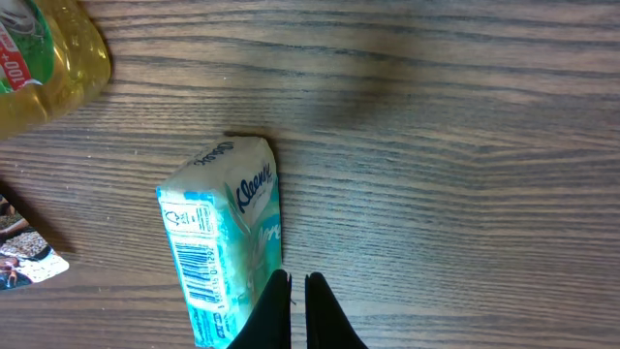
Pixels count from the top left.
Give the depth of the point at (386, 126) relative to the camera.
Roughly 13 cm
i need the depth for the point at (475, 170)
Roughly 13 cm
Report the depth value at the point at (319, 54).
Roughly 12 cm
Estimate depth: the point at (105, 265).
Roughly 19 cm
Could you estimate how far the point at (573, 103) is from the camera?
Roughly 11 cm
